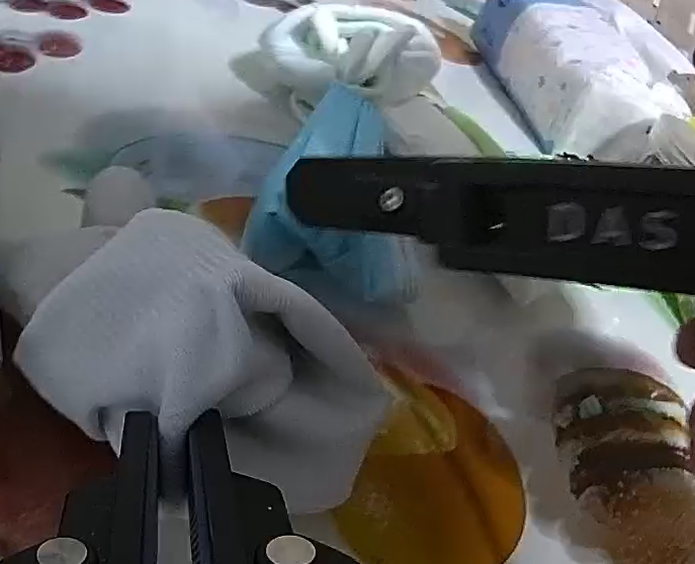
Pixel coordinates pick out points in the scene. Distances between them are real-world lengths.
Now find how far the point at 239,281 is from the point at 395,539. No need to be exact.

8 cm.

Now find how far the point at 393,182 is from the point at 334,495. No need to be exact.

7 cm.

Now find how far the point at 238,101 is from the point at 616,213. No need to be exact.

20 cm.

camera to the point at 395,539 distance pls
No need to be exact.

15 cm.

